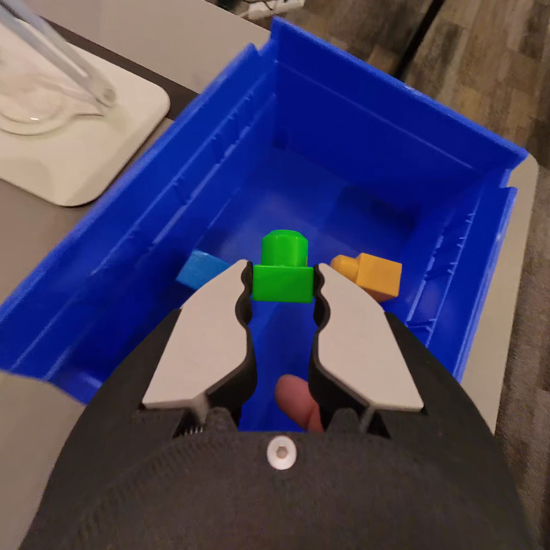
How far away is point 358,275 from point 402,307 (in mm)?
44

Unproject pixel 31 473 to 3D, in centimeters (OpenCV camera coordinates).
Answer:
(-17.7, 14.5, 18.2)

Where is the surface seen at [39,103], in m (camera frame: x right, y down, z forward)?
(-0.233, -0.169, 0.255)

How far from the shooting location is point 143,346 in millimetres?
79

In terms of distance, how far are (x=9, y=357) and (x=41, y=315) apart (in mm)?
24

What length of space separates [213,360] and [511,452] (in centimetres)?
142.8

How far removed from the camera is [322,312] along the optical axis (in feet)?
0.330

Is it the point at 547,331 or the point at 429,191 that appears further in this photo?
the point at 547,331

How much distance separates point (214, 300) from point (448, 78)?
6.762 feet

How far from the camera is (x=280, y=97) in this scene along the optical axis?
234 mm

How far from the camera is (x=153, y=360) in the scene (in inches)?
2.92

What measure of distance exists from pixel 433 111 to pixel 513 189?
0.259 ft

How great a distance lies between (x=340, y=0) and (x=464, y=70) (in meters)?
0.867

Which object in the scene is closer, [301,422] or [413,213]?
[301,422]

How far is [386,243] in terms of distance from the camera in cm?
26.0

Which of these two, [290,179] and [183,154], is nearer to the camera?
[183,154]

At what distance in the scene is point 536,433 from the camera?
0.945m

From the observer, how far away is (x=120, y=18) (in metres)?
0.312

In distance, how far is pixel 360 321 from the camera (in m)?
0.087

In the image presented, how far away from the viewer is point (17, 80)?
0.259 m

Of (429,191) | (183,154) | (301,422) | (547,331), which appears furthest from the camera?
(547,331)

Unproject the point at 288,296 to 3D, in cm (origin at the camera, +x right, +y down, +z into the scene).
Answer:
(0.7, 1.2, 12.8)

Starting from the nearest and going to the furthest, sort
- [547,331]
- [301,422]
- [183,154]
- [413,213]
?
[301,422] → [183,154] → [413,213] → [547,331]
